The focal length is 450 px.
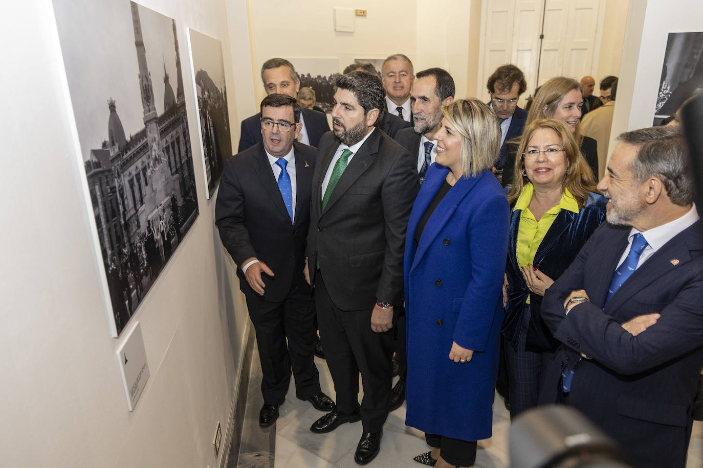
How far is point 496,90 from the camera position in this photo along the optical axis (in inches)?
164

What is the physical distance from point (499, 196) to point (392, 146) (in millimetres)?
723

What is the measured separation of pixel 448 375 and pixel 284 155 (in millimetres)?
1670

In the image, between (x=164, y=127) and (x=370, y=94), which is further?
(x=370, y=94)

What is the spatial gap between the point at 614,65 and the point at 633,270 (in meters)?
8.48

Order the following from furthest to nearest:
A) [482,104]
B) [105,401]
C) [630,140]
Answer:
1. [482,104]
2. [630,140]
3. [105,401]

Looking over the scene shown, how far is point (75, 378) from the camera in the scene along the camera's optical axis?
1065 mm

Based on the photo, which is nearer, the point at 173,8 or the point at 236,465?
the point at 173,8

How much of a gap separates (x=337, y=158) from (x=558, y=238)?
4.22ft

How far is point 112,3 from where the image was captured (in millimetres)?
1365

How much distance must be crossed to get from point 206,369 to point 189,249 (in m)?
0.69

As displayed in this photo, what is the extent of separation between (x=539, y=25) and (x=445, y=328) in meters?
8.58

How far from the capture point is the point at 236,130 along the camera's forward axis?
4973 millimetres

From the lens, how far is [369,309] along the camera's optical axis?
2.75 metres

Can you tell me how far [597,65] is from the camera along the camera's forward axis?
890 cm

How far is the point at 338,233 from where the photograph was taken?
261 centimetres

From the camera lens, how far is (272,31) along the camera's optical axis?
6.45 meters

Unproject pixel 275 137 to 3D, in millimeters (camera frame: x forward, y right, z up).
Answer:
(2842, -478, 606)

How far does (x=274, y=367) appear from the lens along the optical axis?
3.30 m

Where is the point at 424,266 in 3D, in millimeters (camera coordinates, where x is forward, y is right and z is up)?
(2383, 385, -173)

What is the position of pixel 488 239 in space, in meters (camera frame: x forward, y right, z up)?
(2.13, 0.64, -0.03)

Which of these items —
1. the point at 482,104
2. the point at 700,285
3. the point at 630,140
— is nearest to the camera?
the point at 700,285

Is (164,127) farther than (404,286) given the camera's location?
No
